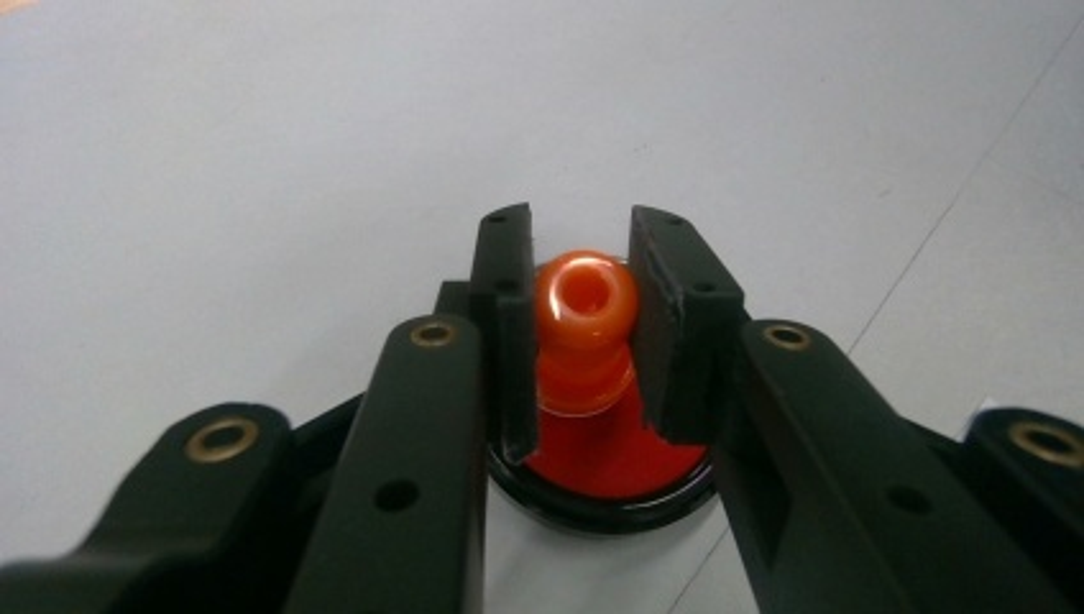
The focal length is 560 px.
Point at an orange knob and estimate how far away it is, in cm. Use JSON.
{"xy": [584, 287], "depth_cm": 10.0}
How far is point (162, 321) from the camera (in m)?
0.143
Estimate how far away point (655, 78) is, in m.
0.202
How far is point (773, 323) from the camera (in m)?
0.077
